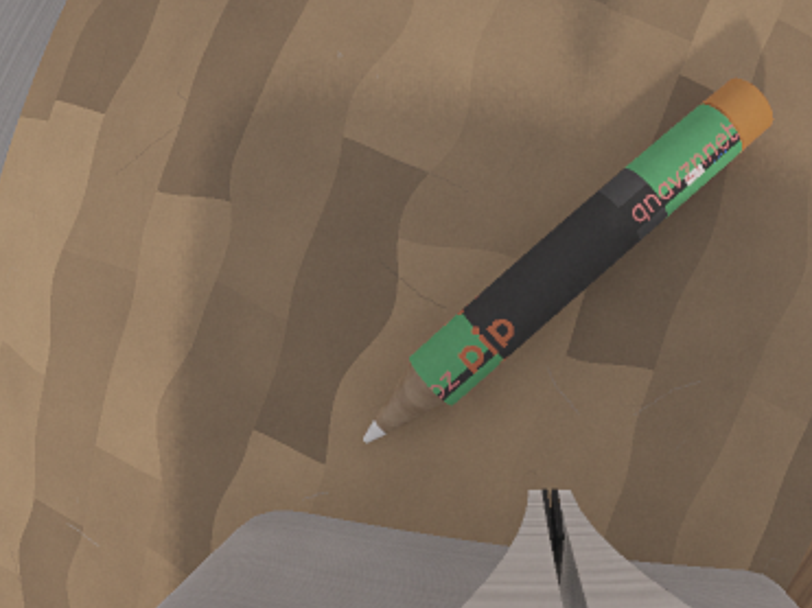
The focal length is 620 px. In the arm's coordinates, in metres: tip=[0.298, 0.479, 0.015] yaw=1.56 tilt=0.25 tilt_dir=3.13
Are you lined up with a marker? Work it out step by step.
Marker: pixel (576, 254)
Spot straight below the gripper: (528, 436)
Offset right in the image ≈ 0.010 m
Offset up in the image ≈ 0.051 m
Image right, in the arm's axes = (cos(yaw), sin(yaw)) = (cos(1.56), sin(1.56)) = (0.011, 1.000)
Image up, in the arm's axes = (-sin(yaw), cos(yaw)) = (-1.000, 0.011)
Move = offset right × image right + offset up × image up = 0.010 × (0.011, 1.000) + 0.051 × (-1.000, 0.011) = (-0.051, 0.011) m
Target = tip + move = (0.298, 0.479) + (-0.051, 0.011) = (0.247, 0.490) m
Distance to move = √((-0.051)² + 0.011²) = 0.052 m
Lined up (within 0.02 m)? 0.052 ≥ 0.02, so no
